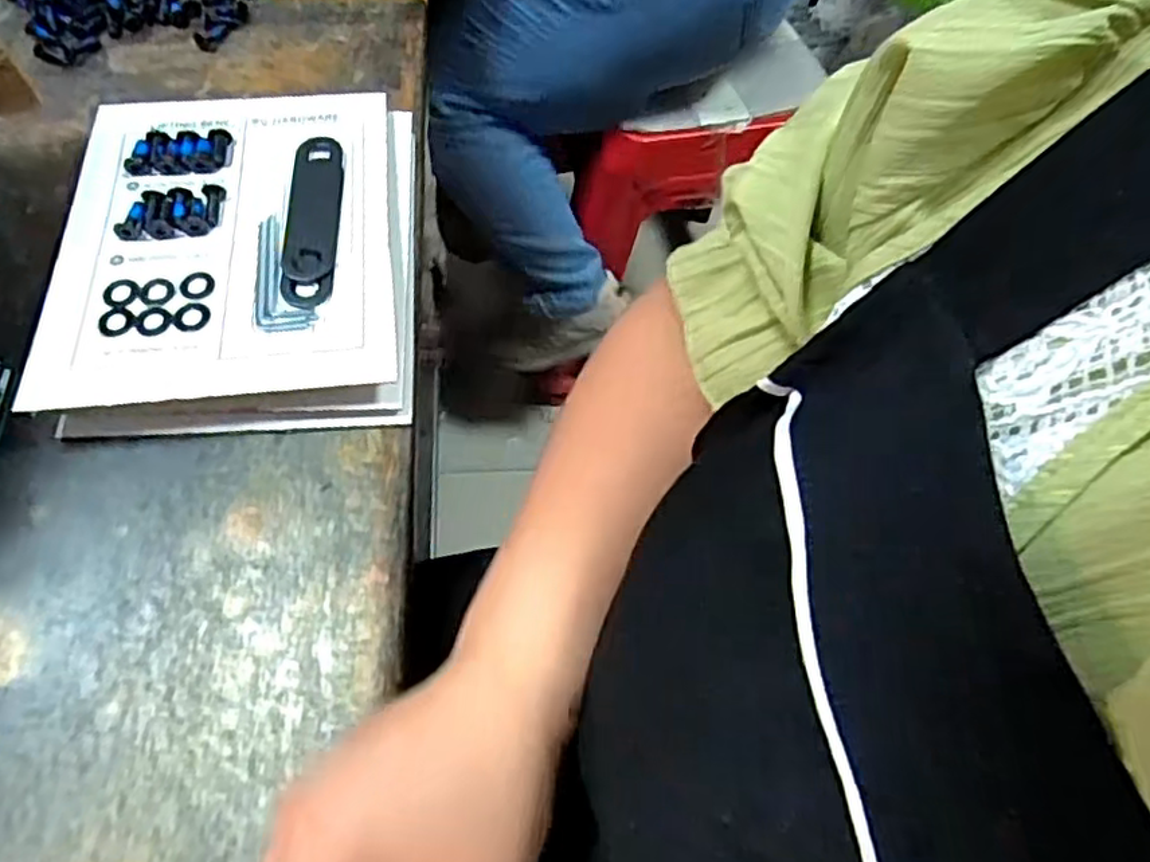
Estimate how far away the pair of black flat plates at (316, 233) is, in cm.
48.4
